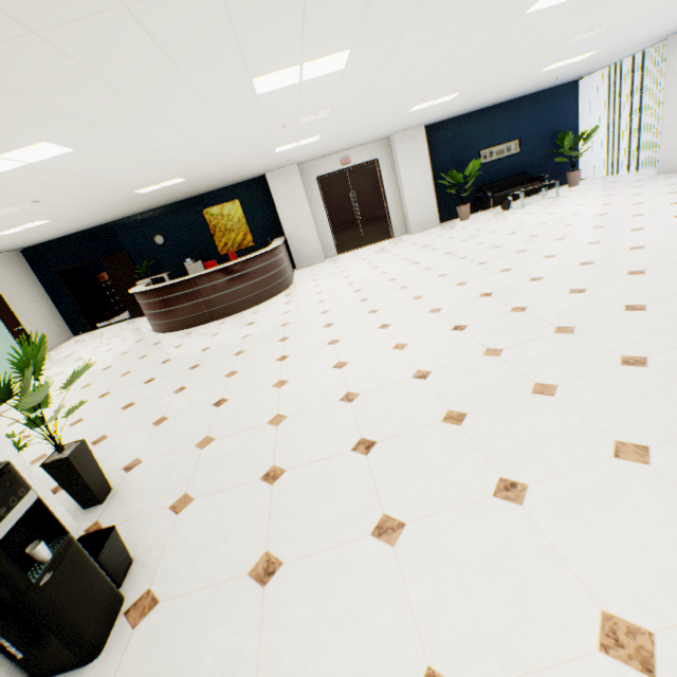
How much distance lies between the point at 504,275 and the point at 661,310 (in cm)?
224

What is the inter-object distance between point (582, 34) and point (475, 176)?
5.46 meters

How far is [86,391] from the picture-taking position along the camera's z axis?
229 inches

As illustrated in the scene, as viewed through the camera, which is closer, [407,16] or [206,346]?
[407,16]

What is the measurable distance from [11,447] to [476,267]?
6.31 m

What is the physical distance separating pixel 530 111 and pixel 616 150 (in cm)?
7774

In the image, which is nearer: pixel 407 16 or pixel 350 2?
pixel 350 2

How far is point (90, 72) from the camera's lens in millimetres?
2287

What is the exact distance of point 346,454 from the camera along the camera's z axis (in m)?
2.65

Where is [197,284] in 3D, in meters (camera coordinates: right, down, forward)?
(-3.15, -1.21, 7.55)

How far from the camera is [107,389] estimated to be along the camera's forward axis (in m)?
5.61

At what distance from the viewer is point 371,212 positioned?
11352 mm

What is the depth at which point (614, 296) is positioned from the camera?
3.72 metres

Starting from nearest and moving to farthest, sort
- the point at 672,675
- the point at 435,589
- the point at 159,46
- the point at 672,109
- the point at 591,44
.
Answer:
the point at 672,675
the point at 435,589
the point at 159,46
the point at 591,44
the point at 672,109

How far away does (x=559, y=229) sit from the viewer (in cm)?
685

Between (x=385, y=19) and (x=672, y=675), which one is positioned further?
(x=385, y=19)

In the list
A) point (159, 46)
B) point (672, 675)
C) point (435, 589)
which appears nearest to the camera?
point (672, 675)

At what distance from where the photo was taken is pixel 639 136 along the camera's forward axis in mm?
60312

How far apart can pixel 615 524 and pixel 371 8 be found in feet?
12.2

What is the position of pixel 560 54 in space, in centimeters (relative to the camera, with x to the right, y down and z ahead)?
(407, -521, 621)

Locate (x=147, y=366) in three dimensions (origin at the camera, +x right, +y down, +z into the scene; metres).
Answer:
(-3.47, 0.51, 6.15)

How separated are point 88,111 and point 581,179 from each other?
46.6 feet

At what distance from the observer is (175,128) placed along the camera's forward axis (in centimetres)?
389
